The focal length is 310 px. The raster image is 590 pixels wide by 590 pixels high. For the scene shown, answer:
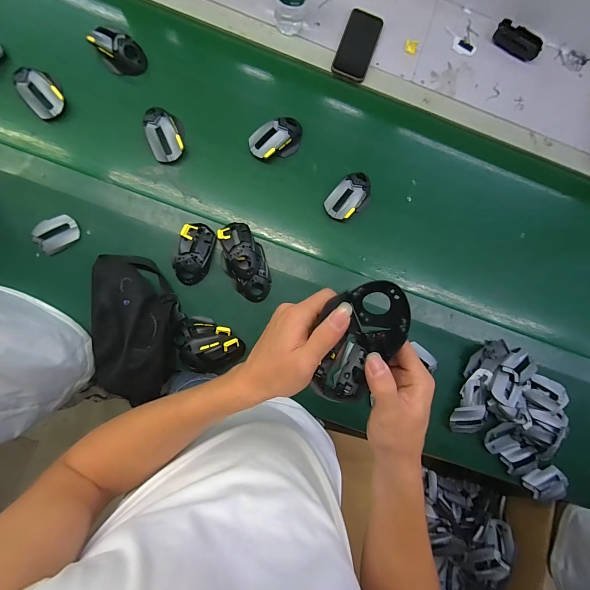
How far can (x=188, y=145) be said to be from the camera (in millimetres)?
645

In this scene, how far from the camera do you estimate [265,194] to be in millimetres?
646

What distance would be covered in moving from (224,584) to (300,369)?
153mm

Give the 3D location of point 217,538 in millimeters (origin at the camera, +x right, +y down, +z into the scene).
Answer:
(-61, 191, 245)

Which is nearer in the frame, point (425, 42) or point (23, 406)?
point (23, 406)

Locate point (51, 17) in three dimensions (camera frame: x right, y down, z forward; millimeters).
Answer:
(-487, -556, 625)

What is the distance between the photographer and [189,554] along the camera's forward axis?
22.1 cm

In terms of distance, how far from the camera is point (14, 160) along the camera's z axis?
59.4 cm

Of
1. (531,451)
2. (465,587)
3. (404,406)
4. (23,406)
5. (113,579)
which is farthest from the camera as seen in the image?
(465,587)

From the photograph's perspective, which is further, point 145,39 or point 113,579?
point 145,39

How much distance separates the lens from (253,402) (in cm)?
28.4

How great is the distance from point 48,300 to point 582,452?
1267 mm

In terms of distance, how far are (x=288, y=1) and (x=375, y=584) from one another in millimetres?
911

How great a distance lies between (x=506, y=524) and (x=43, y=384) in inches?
39.26

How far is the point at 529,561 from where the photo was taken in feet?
2.194

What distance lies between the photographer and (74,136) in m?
0.621

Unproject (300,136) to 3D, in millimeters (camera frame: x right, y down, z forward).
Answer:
(11, -333, 655)

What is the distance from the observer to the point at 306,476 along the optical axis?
0.358m

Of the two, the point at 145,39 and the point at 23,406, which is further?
the point at 145,39

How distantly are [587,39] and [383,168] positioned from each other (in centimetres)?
54.7

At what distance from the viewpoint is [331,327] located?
0.851ft

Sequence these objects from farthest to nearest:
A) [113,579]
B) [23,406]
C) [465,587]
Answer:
1. [465,587]
2. [23,406]
3. [113,579]

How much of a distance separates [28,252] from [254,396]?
0.591 meters
